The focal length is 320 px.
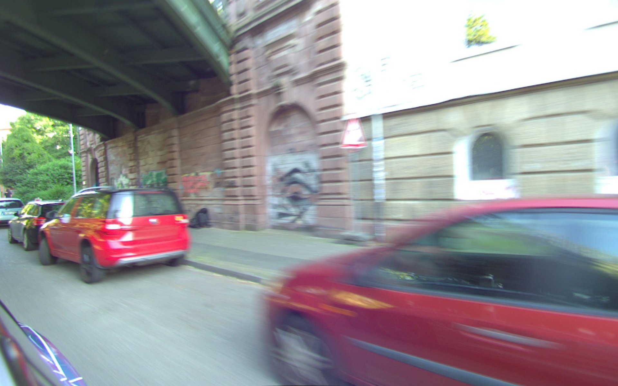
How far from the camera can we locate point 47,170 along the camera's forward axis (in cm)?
3019

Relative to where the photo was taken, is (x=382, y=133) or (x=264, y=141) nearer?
(x=382, y=133)

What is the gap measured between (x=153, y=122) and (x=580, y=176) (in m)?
16.7

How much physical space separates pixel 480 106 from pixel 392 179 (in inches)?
87.9

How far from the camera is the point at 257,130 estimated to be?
10215mm

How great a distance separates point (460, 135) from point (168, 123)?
1146 cm

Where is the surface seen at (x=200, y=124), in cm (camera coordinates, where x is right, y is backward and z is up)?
(-395, -1224, 249)

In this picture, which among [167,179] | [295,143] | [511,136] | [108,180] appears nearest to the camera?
[511,136]

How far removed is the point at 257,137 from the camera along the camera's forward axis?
10.3 m

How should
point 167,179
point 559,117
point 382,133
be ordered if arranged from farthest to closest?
point 167,179 > point 382,133 > point 559,117

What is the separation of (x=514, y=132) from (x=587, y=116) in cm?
101

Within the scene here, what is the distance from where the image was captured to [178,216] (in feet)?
20.4

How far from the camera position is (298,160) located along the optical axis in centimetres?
956

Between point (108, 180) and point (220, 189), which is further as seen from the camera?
point (108, 180)

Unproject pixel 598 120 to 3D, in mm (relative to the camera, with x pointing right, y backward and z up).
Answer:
(4724, -5148, 1113)

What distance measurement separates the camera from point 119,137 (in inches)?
777

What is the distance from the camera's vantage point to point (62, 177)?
30.1 metres

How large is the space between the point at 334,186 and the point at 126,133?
15.9m

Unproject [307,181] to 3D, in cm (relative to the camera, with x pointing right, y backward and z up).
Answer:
(10, -941, 31)

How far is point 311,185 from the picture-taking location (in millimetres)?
9340

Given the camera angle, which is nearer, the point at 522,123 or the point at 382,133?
the point at 522,123

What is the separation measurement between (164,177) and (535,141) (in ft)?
44.1

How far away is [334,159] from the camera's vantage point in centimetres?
811
